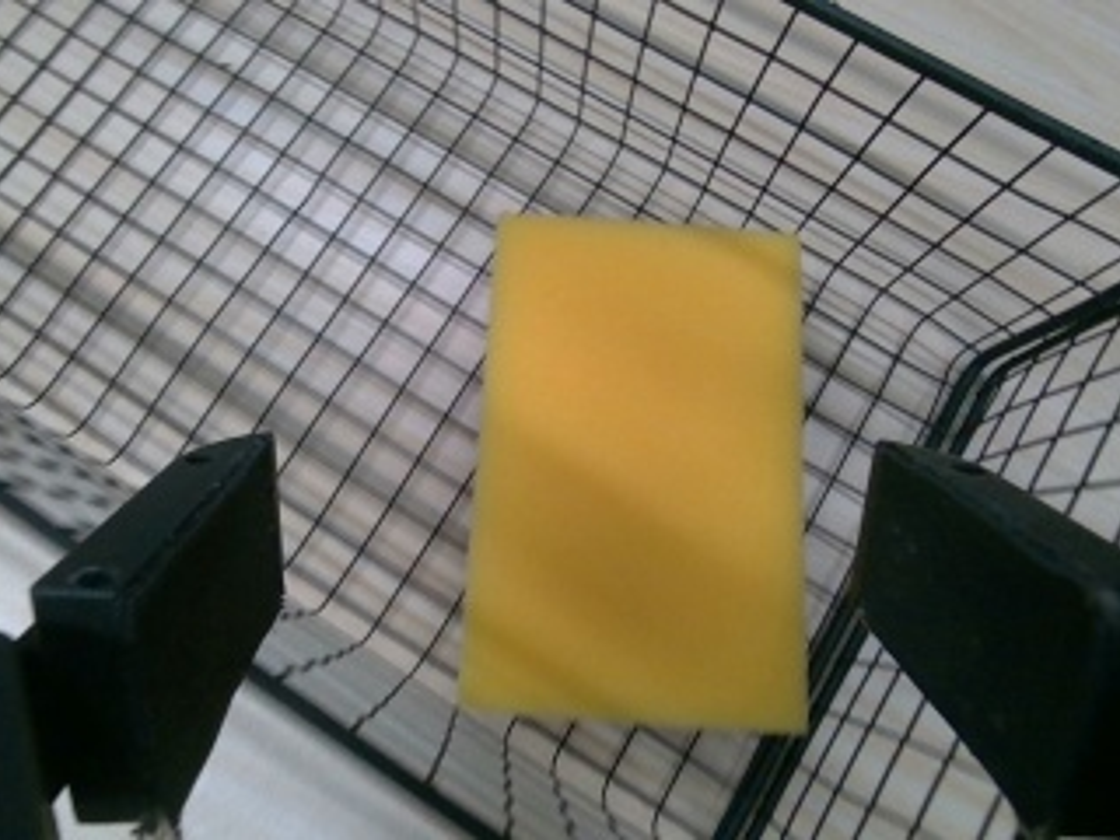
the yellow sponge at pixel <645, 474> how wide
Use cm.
6.4 cm
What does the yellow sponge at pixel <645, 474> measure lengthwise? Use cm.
10.2 cm
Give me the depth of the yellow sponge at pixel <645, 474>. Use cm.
15.3 cm
